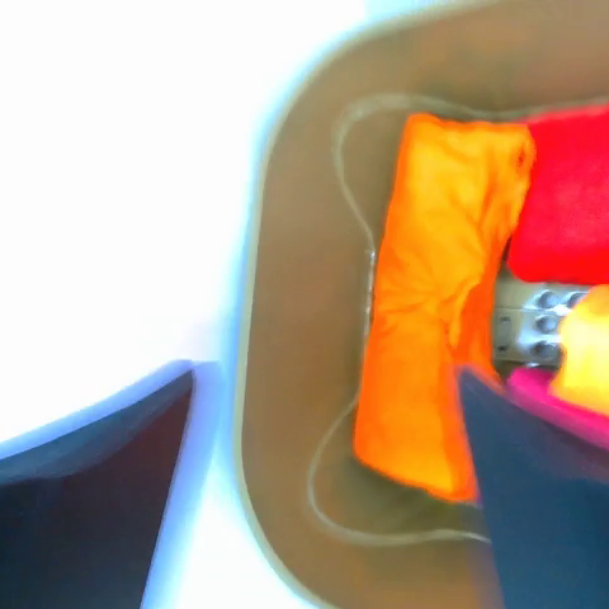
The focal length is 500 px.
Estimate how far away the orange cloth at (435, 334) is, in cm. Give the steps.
Physical size ≈ 20.1 cm
Opposite edges: (411, 485), (470, 123)
Size in pixels = √((470 − 411)² + (485 − 123)²) = 367 px
Depth = focal length × physical size / size in pixels = 500 × 20.1 / 367 = 27.4 cm
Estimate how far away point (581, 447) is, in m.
0.083
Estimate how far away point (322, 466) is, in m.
0.285
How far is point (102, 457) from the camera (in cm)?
9.6
